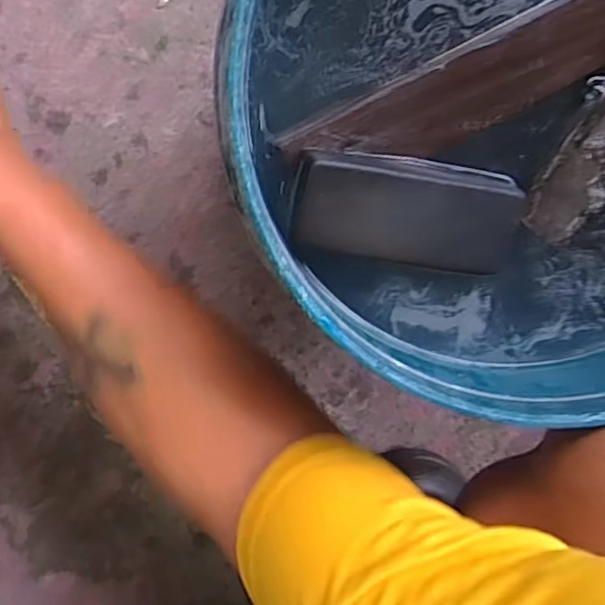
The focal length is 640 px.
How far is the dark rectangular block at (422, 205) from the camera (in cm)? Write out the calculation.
Edges: (292, 192), (519, 229)
True size ≈ 11.1 cm
Size in the image = sqrt((519 - 292)^2 + (229 - 192)^2) = 230 px
Distance = focal length * true size / size in the image = 640 * 11.1 / 230 = 30.9 cm
